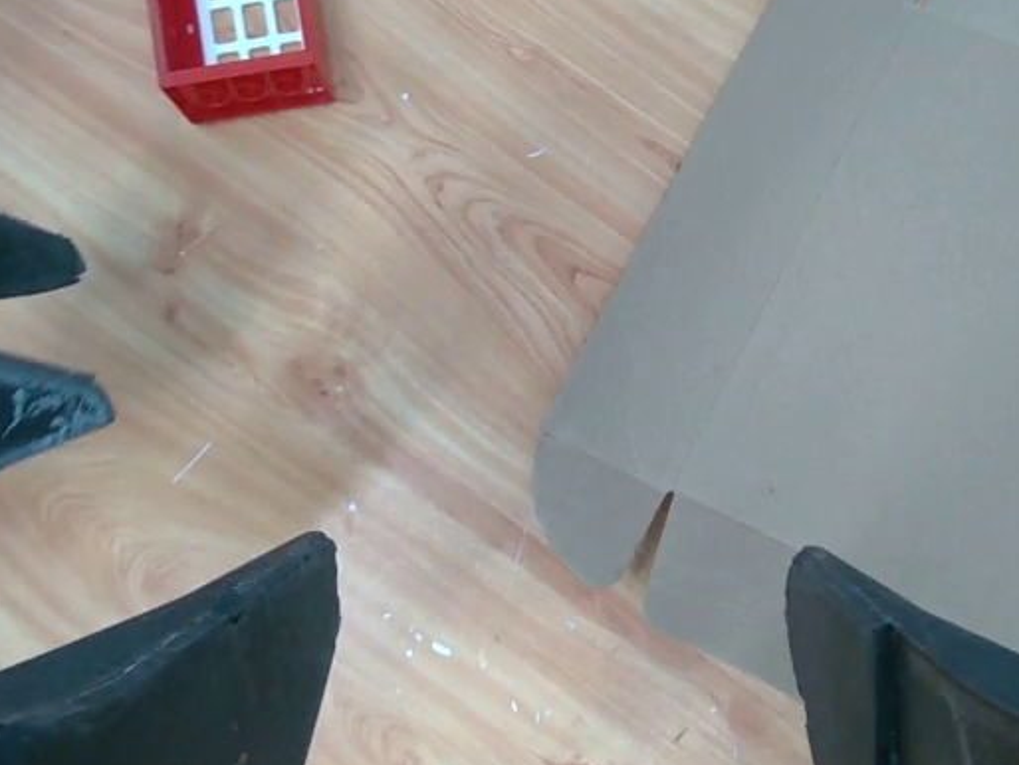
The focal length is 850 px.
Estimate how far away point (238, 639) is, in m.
0.108
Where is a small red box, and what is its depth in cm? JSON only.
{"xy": [236, 30], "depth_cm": 37.8}
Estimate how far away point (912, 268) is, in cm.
37.3
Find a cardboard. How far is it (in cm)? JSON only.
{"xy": [1014, 347], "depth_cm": 36.2}
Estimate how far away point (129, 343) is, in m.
0.363
